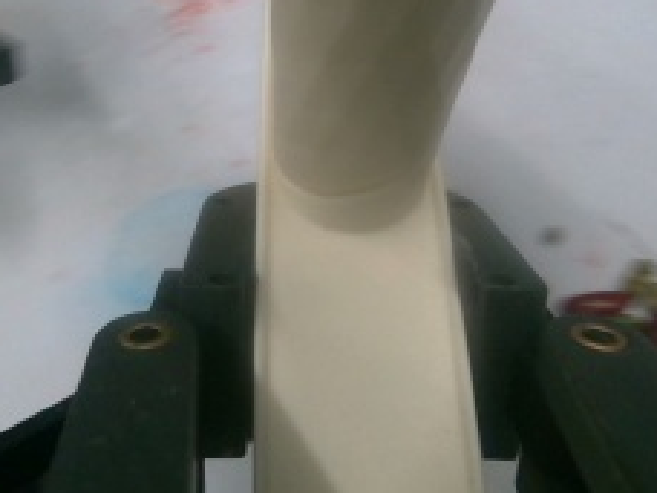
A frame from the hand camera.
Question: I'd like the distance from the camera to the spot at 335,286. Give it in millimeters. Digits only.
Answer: 86

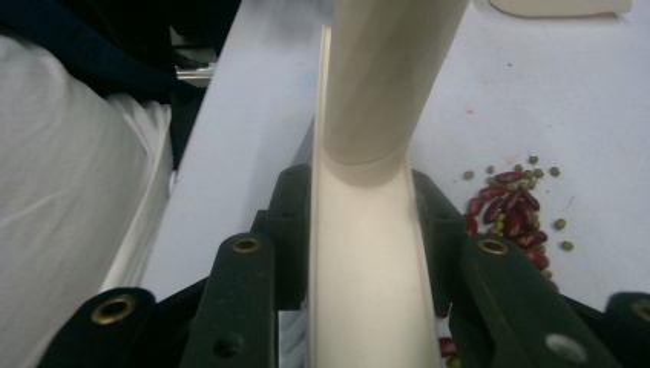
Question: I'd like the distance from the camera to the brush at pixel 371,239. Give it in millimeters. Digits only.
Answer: 82

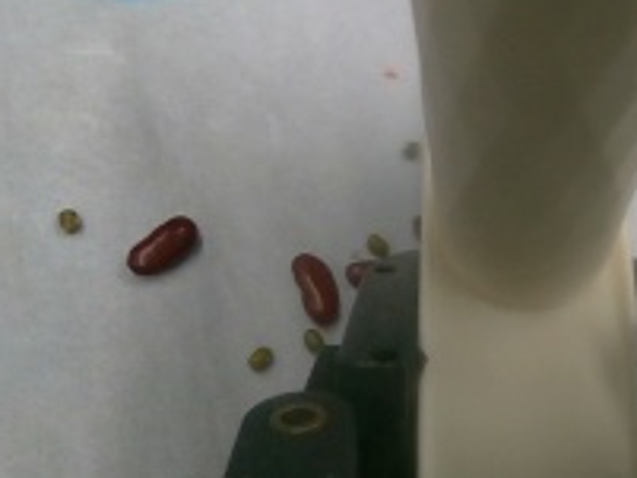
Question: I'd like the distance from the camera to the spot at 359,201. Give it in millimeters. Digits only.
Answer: 174

